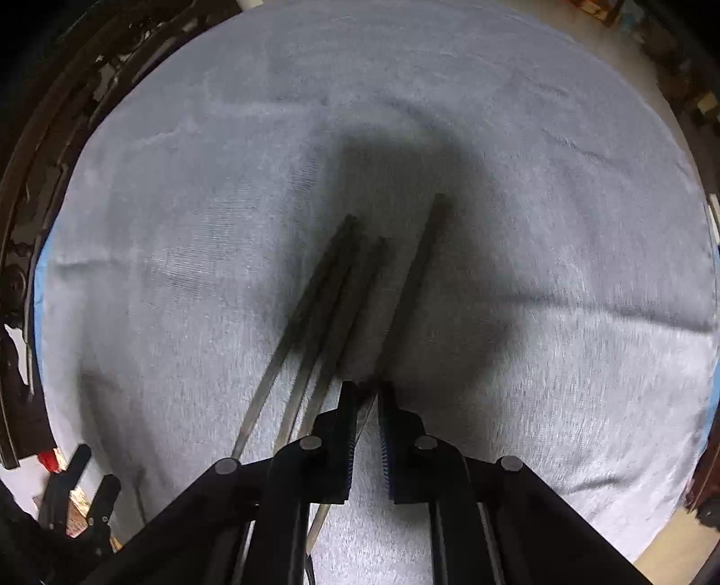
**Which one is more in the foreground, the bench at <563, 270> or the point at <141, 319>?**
bench at <563, 270>

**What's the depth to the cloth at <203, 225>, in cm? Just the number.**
14.3

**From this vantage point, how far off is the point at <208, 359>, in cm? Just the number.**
14.0

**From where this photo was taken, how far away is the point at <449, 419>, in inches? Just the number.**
5.0

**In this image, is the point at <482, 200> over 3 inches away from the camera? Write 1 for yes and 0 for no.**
1

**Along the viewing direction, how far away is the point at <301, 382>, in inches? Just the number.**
5.3

